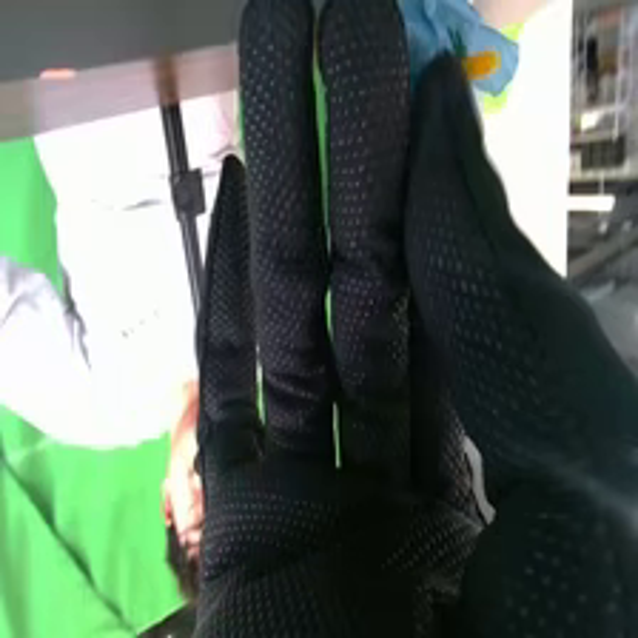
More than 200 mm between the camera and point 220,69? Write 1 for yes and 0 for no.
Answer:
1
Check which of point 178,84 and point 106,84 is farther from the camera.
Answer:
Between point 178,84 and point 106,84, the greater distance from the camera belongs to point 178,84.
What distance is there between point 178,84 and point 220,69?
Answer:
The actual distance between point 178,84 and point 220,69 is close to 41 mm.
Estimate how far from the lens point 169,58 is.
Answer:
From the viewpoint of this photo, point 169,58 is 219 mm away.
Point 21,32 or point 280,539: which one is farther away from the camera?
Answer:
Of point 21,32 and point 280,539, the camera is farther from point 21,32.
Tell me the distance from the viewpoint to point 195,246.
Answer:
The distance between the lens and point 195,246 is 376 mm.
